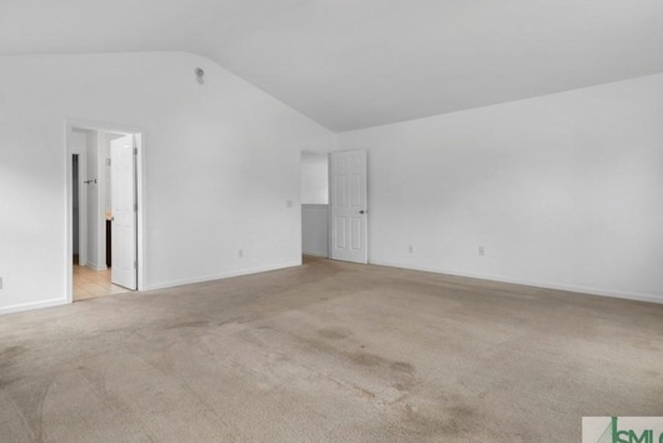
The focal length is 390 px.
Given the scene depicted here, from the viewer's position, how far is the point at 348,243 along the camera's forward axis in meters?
7.39

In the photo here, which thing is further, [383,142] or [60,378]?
[383,142]

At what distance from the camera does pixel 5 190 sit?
12.2 feet

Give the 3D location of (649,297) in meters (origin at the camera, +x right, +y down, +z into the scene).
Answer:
(3.51, 0.83, 4.57)

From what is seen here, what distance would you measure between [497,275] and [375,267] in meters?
1.91

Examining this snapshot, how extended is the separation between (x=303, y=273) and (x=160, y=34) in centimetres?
379

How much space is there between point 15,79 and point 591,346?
228 inches

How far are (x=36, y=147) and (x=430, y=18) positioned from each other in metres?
4.25

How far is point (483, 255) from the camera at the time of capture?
19.0 feet

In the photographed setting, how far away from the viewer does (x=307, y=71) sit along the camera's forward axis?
530cm

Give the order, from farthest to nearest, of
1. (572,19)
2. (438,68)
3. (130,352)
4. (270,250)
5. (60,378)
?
1. (270,250)
2. (438,68)
3. (572,19)
4. (130,352)
5. (60,378)

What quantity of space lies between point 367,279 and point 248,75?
137 inches

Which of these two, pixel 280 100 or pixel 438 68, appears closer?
pixel 438 68

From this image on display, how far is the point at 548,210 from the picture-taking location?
204 inches

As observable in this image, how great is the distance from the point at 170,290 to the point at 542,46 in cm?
505

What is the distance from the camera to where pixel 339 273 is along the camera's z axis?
20.2ft

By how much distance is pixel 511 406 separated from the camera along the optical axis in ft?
7.43

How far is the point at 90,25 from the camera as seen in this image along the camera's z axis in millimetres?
3407

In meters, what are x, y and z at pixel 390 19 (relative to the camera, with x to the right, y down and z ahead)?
(0.59, -2.04, 3.88)

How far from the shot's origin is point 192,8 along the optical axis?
3596mm

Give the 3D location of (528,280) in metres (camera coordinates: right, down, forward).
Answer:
(2.60, 0.78, 5.39)

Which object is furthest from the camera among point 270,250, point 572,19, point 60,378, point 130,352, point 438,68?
point 270,250

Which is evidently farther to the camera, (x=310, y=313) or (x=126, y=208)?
(x=126, y=208)
